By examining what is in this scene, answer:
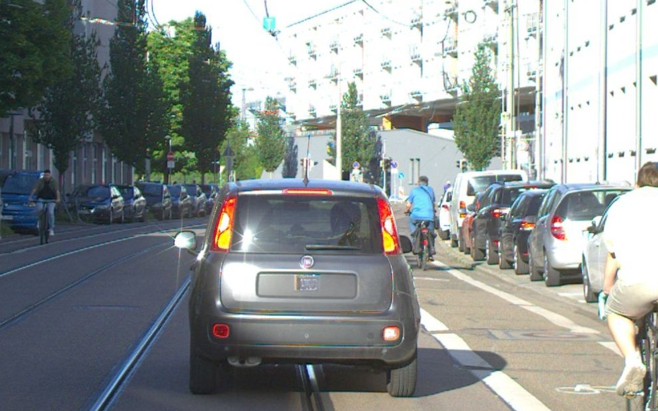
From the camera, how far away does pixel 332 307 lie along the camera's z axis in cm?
1550

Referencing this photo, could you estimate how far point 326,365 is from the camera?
53.1 feet

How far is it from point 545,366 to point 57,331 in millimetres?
5427

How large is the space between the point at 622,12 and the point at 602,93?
15.5 feet

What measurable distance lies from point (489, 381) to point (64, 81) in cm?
4990

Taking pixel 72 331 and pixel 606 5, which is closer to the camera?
pixel 72 331

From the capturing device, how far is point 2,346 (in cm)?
2085

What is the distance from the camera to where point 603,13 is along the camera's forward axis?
64688 millimetres

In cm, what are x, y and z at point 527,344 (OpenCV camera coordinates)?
(191, 133, 2212)

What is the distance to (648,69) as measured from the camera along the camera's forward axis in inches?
2028

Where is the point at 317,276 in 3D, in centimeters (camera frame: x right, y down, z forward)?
(-8, 47, 1555)

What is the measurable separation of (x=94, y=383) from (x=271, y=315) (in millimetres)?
2242

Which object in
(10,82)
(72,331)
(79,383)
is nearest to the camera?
(79,383)

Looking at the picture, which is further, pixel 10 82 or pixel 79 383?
pixel 10 82

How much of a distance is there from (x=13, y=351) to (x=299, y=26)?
41389mm

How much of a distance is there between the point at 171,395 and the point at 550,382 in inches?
138

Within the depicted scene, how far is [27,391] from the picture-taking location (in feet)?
54.1

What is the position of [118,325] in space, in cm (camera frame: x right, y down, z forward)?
(-219, 124, 2392)

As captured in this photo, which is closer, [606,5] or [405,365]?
[405,365]

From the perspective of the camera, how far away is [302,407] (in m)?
15.6

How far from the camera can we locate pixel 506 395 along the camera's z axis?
665 inches

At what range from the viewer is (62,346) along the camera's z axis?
20833 millimetres

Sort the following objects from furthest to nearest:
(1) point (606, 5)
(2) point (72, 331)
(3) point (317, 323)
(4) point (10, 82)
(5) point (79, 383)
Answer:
(4) point (10, 82)
(1) point (606, 5)
(2) point (72, 331)
(5) point (79, 383)
(3) point (317, 323)
